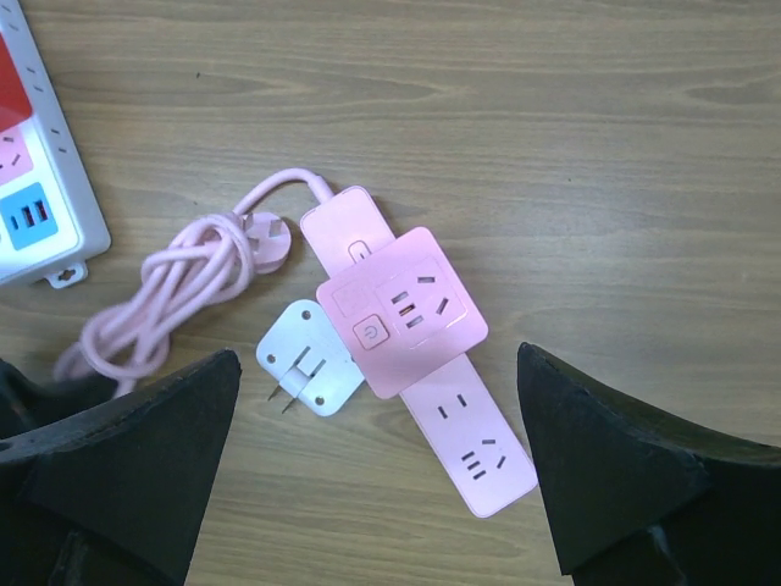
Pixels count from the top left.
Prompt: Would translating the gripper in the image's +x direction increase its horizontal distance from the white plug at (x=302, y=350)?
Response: Yes.

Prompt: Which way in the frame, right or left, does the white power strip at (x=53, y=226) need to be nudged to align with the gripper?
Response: Right.

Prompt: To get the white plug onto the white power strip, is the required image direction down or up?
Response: Up.

